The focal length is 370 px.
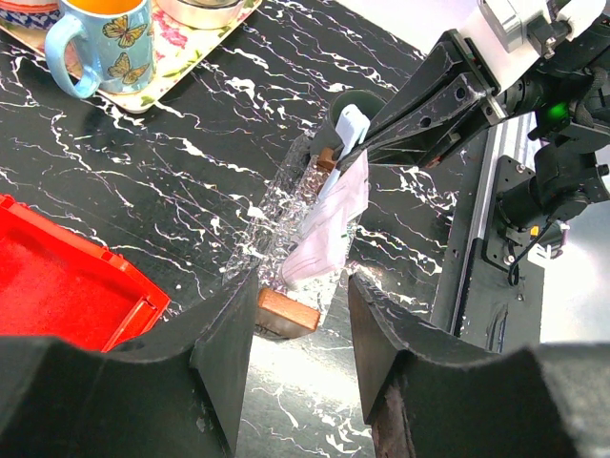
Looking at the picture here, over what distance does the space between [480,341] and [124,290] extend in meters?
0.43

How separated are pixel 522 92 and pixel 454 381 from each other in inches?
13.62

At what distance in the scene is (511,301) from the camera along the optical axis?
0.51 meters

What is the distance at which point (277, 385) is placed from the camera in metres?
0.38

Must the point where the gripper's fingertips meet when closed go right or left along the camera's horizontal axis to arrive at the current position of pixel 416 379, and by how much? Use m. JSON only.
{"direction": "right", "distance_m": 0.019}

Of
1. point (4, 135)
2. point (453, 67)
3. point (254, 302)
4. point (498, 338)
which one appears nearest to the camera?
point (254, 302)

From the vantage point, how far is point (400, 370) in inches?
2.68

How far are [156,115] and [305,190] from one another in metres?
0.21

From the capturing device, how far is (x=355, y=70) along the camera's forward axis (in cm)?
58.3

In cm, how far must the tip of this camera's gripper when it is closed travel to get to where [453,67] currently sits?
21.7

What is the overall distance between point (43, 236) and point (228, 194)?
0.19 meters

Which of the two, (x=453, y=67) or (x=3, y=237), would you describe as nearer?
(x=453, y=67)

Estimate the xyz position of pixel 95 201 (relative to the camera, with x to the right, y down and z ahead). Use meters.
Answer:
(-0.225, -0.033, 0.395)

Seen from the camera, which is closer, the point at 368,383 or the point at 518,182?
the point at 368,383

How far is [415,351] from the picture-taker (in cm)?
6.9

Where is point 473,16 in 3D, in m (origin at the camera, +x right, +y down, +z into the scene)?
(0.119, -0.153, 0.261)

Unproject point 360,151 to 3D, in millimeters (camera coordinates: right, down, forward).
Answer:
(45, -68, 310)

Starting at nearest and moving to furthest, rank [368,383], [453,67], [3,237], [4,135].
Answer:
1. [368,383]
2. [453,67]
3. [3,237]
4. [4,135]

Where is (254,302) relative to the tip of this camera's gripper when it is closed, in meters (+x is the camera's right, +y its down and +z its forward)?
(-0.019, 0.009, 0.001)

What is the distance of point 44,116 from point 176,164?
15.1 centimetres

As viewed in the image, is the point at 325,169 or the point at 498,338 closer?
the point at 325,169

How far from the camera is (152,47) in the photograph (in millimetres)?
415

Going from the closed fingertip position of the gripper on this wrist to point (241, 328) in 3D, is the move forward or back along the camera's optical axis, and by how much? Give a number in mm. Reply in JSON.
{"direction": "back", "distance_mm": 30}

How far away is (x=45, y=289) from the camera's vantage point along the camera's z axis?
0.35m

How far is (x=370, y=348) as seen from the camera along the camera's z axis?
0.10m

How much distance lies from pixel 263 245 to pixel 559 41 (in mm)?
321

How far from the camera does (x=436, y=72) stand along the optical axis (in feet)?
0.91
